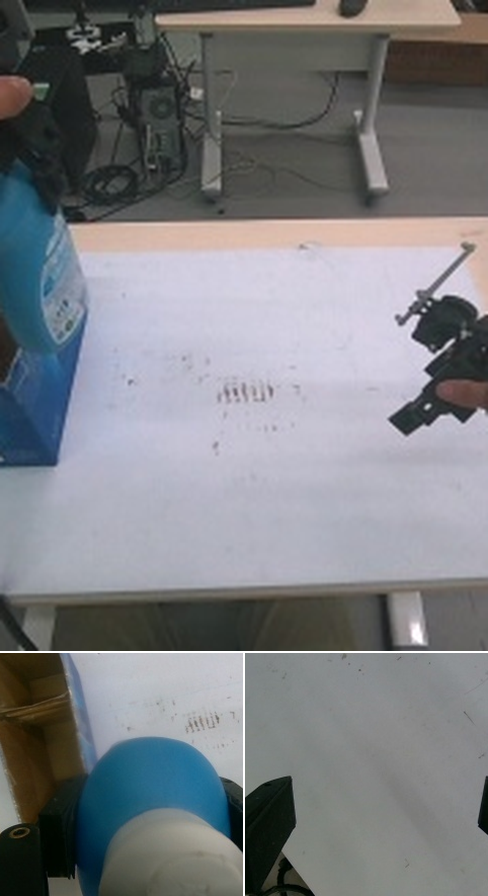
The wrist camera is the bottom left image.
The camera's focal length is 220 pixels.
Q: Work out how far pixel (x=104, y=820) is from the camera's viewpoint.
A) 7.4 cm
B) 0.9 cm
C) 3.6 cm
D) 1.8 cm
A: A
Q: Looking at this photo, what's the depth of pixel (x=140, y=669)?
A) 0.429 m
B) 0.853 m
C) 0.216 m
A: A
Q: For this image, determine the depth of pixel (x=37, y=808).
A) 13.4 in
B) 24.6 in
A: A
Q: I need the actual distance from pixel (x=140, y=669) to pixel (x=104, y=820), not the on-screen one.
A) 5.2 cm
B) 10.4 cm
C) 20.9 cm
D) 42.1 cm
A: D
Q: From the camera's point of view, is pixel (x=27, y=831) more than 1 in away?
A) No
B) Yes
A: B
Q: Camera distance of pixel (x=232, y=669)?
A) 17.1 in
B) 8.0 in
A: A
